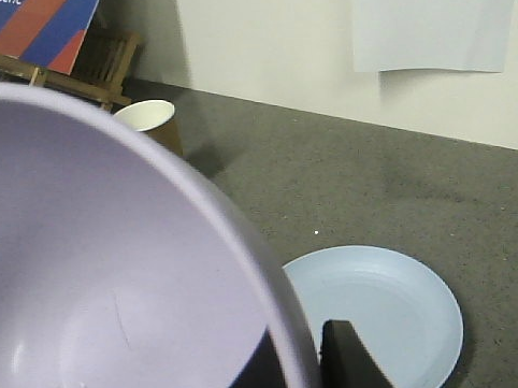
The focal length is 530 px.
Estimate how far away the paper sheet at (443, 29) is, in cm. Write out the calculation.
Real size: about 20.3 cm
Endpoints: (353, 29), (508, 29)
Size in pixels = 508 - 353 = 155 px
Distance from the camera = focal length * real size / size in pixels = 530 * 20.3 / 155 = 69.4 cm
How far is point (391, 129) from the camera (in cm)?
87.3
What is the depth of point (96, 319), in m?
0.16
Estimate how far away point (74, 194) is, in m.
0.14
